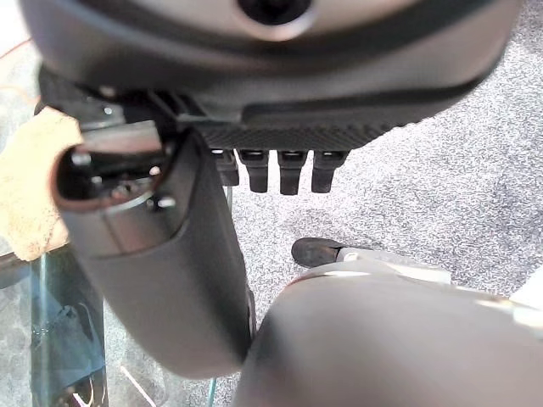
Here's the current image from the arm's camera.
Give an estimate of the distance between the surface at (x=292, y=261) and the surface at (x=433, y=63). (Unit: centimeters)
55.7
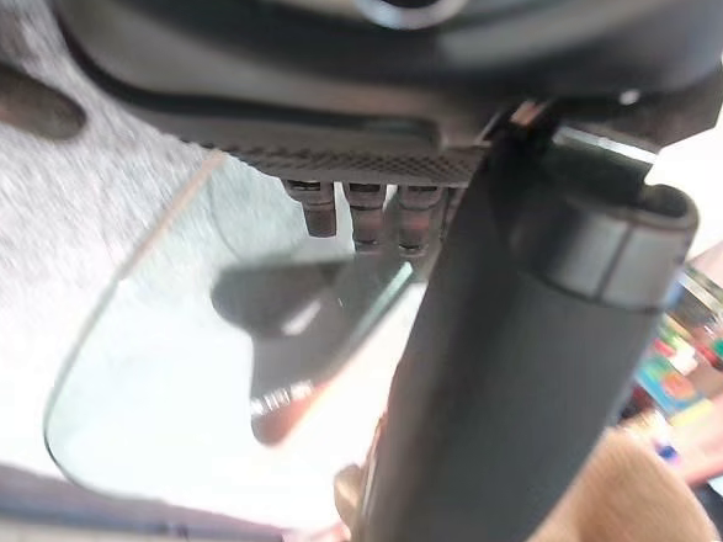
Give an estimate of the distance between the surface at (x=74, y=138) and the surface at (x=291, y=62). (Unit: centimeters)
63.0
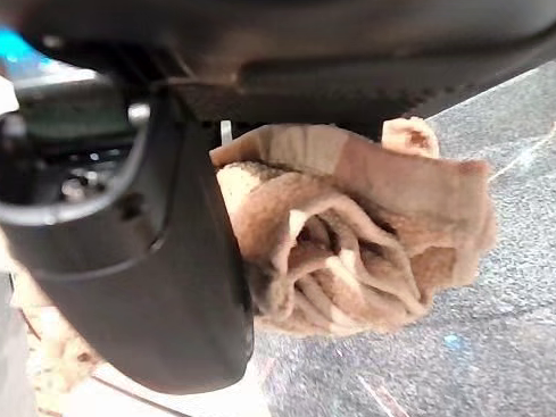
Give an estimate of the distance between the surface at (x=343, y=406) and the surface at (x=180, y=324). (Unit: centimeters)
47.1
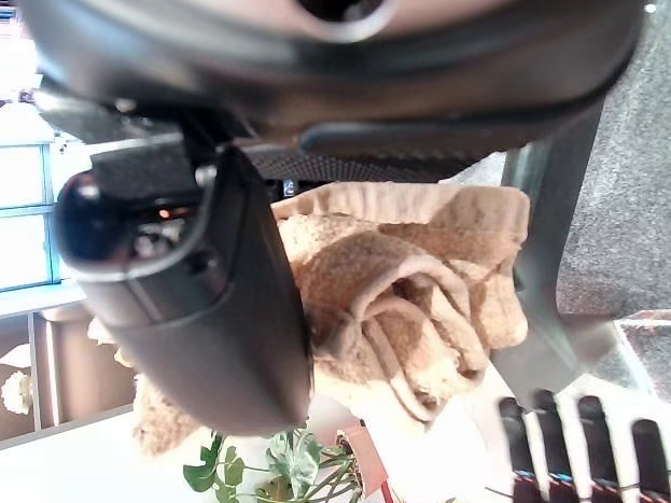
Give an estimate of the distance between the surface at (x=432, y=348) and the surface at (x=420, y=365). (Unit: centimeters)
0.8
